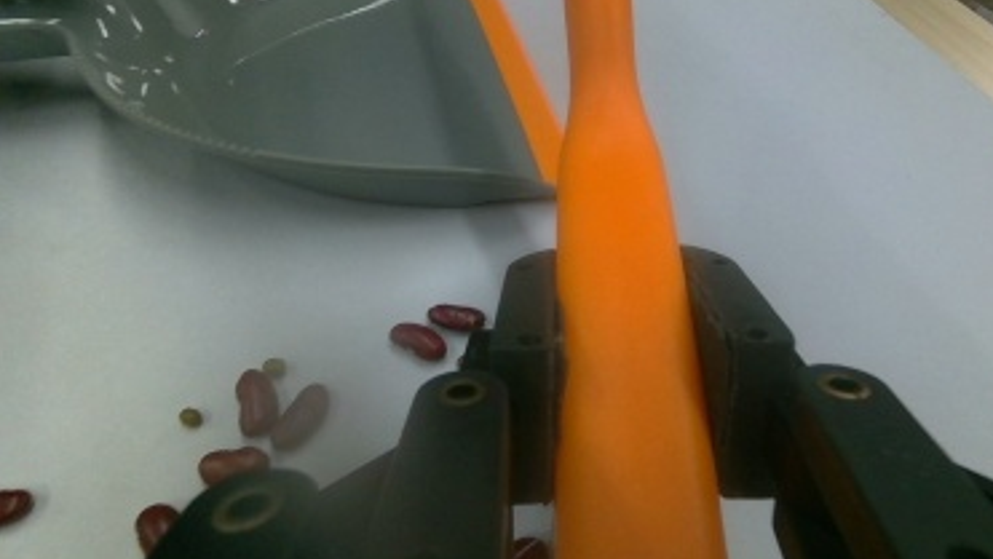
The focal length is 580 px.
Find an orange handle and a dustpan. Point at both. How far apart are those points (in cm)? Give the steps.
Orange handle: at (638, 488), depth ≈ 6.9 cm
Dustpan: at (322, 57), depth ≈ 23.6 cm
Difference in the image plane ≈ 15.4 cm
Depth difference = 23.6 - 6.9 = 16.7 cm
Straight-line distance = sqrt(difference in the image plane^2 + depth difference^2) = sqrt(15.4^2 + 16.7^2) = 22.7 cm
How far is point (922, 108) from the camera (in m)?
0.25
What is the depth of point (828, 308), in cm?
18.0
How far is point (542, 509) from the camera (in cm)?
13.2
